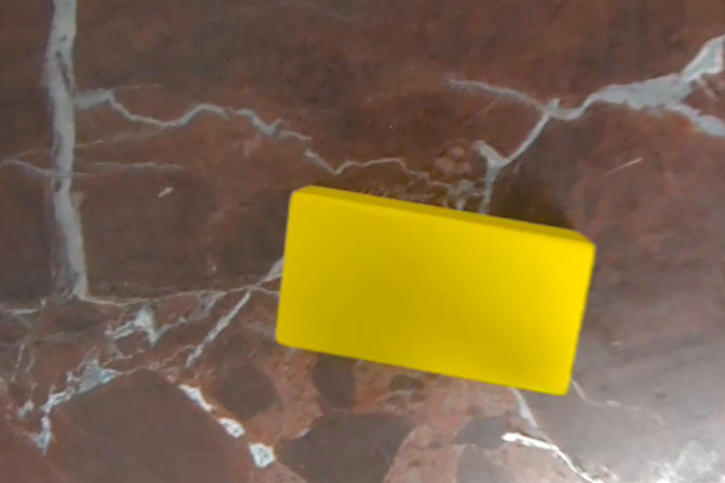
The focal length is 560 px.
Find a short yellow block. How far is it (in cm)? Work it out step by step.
Position in the image: (419, 287)
Endpoints: (284, 263), (582, 315)
Size in the image = √((582 − 284)² + (315 − 263)²) = 303 px
Physical size ≈ 6.0 cm
Depth = focal length × physical size / size in the image = 560 × 6.0 / 303 = 11.1 cm
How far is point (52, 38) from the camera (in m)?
0.12
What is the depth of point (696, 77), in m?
0.12
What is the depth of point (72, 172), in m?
0.13
